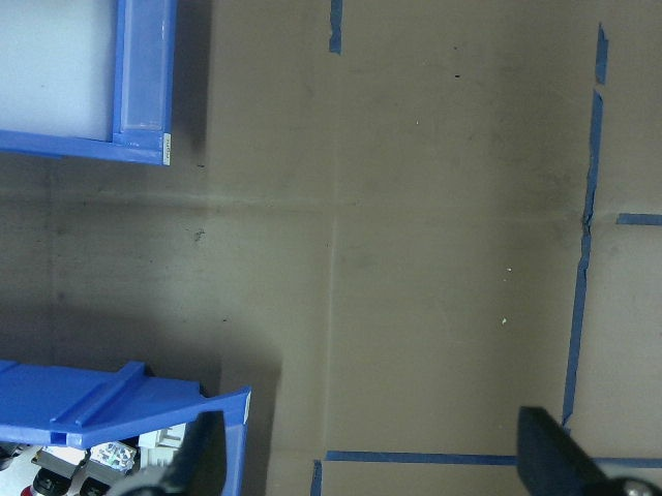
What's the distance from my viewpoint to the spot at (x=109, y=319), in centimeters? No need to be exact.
About 44 cm.
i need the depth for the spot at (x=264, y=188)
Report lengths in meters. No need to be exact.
Its depth is about 0.43 m.
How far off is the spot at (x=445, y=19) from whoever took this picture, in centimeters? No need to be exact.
Maybe 42 cm.
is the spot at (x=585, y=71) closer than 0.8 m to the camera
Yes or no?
yes
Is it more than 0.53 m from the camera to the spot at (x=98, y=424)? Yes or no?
no
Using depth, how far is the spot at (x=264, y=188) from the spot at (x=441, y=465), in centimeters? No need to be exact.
I get 32 cm.
